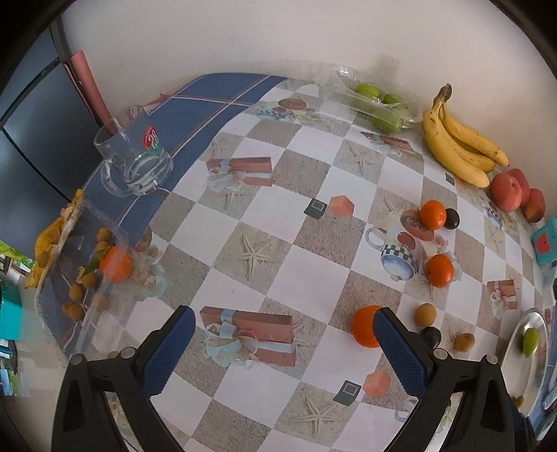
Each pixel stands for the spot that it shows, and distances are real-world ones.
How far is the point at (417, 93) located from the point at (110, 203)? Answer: 60.7 centimeters
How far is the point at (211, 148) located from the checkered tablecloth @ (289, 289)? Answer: 23.6 centimeters
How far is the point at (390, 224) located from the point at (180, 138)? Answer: 35.5 centimeters
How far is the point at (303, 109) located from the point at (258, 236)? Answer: 25.8 centimeters
